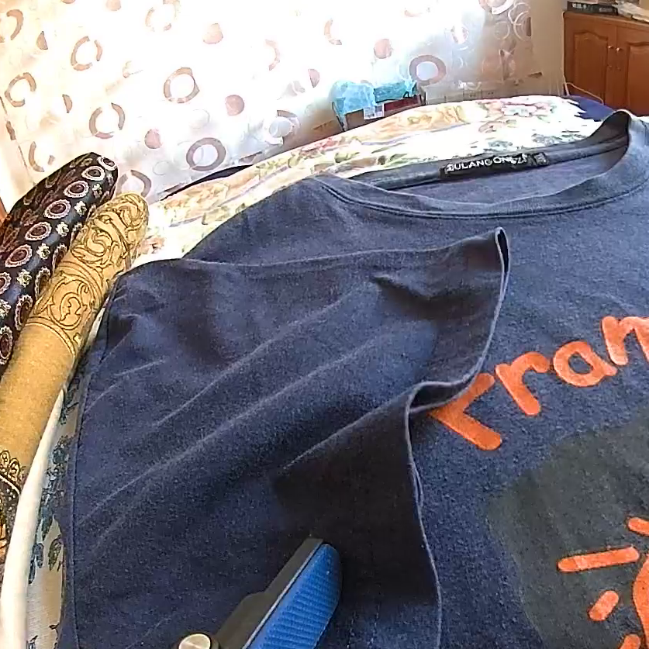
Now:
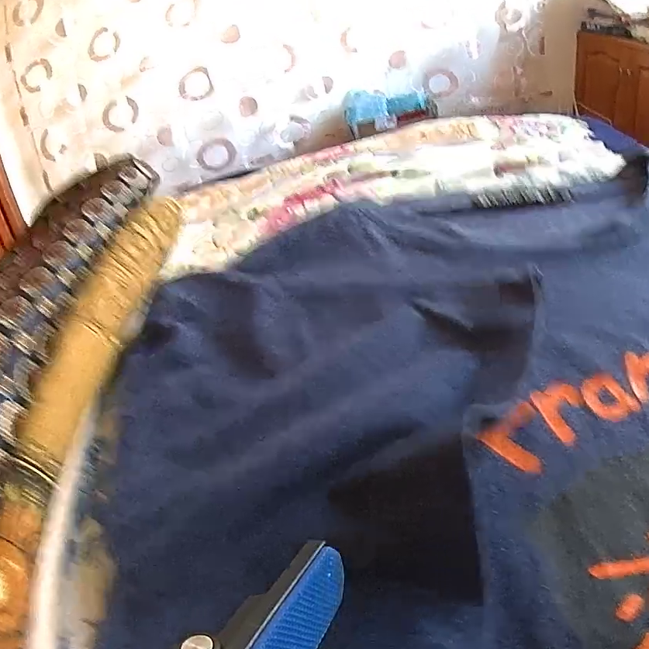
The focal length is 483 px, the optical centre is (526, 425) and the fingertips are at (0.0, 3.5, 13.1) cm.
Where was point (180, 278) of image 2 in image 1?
[140, 270]
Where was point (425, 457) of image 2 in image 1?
[371, 439]
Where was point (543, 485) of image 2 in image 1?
[505, 465]
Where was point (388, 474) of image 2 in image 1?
[333, 459]
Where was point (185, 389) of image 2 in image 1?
[142, 383]
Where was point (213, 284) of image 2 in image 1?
[172, 273]
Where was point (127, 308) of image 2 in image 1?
[89, 306]
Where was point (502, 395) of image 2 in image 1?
[461, 366]
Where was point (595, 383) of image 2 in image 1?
[567, 349]
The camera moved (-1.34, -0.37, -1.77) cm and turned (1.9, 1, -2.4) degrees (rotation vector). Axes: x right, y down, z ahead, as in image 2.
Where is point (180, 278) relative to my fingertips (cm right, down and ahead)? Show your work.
Match in image 1: (140, 270)
Lens distortion: too large to triangulate
Depth ≈ 19.2 cm
Right of the camera ≈ -17.8 cm
Down from the camera ≈ -7.6 cm
From the fingertips = (right, down, depth) - fingertips = (-17.8, -7.6, 19.2) - (0.0, 3.5, 13.1) = (-17.8, -11.1, 6.1) cm
If I closed now, would that point be between the fingertips? no
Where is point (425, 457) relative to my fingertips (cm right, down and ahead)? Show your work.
Match in image 1: (371, 439)
Lens distortion: small
Without the rotation = (371, 439) rotated by (-1.9, -1, 2.4) degrees = (361, 448)
Shift in x = 361 - 425 = -64 px
Pixels from centre = 361 - 526 = -165 px
Depth = (focal length · move right - pixels from centre · move ahead) / shift = (483 · (-1.34) - (-165) · (-1.77)) / (-64) = (-647.22 - 292.05) / (-64) = -939.27 / (-64) = 14.7 cm
Right of the camera = (x - centre x) · depth / focal length = (425 - 526) · 14.7 / 483 = -3.1 cm
Down from the camera = (y - centre y) · depth / focal length = (457 - 425) · 14.7 / 483 = 1.0 cm
From the fingertips = (right, down, depth) - fingertips = (-3.1, 1.0, 14.7) - (0.0, 3.5, 13.1) = (-3.1, -2.5, 1.6) cm
If I closed now, would that point be between the fingertips? no
